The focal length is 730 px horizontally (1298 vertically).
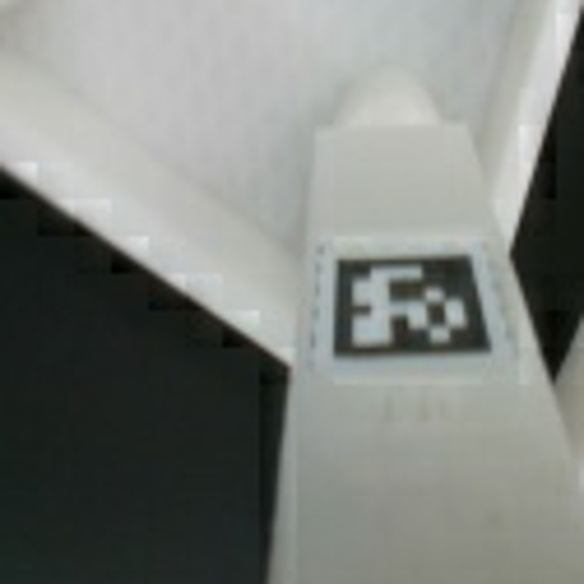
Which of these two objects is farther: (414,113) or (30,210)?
(30,210)

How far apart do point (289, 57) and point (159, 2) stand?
32 millimetres

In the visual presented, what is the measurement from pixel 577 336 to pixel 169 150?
10.7 cm

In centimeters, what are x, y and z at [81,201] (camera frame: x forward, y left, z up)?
(17.5, 4.8, 1.2)

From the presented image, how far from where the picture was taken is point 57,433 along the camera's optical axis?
204 millimetres

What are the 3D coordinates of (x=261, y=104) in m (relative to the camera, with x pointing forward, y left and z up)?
(0.183, 0.007, 0.026)

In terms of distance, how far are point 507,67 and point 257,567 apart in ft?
0.33

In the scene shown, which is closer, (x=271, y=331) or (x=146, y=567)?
(x=271, y=331)

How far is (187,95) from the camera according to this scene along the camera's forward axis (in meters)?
0.18

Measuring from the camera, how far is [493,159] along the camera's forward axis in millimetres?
170

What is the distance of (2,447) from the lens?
0.21 m

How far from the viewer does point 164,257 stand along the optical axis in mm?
174

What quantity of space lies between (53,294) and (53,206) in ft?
0.04

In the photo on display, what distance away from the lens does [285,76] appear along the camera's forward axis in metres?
0.18

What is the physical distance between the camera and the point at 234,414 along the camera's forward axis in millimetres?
199

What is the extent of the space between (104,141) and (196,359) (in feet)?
0.13

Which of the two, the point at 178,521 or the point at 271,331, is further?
the point at 178,521

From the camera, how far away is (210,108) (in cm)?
18.5

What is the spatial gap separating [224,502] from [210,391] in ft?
0.06

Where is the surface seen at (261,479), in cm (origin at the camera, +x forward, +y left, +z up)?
(20.2, 0.8, -2.9)

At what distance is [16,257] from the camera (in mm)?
197
